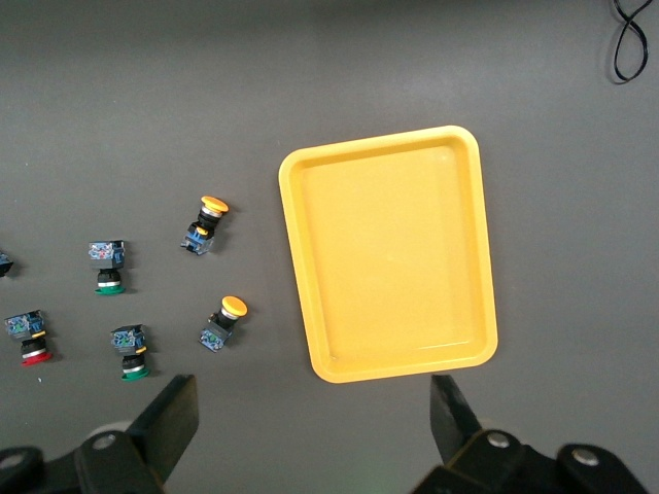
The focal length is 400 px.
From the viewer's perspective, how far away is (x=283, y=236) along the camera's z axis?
1.889ft

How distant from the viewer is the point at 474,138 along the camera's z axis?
510 millimetres

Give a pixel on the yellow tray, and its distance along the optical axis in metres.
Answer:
(387,253), 0.567 metres

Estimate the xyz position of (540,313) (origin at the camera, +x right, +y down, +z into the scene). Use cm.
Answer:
(29.9, 9.3, 57.0)

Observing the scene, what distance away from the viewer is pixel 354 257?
57.1 centimetres

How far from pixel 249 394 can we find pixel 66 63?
550 mm

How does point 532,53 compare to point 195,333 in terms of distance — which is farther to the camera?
point 195,333

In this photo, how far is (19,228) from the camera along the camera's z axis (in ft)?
1.959

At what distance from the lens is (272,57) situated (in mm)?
537

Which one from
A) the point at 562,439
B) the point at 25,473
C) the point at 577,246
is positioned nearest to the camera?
the point at 25,473

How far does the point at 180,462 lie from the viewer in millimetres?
645

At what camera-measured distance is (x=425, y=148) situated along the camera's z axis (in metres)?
0.540

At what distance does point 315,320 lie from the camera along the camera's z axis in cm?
56.5

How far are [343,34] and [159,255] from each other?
0.408 m

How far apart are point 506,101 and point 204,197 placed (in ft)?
1.411

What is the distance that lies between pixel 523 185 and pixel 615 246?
156 mm

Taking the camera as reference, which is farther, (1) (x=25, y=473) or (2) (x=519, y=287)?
(2) (x=519, y=287)

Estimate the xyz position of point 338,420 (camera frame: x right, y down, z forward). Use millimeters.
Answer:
(9, 267, 617)
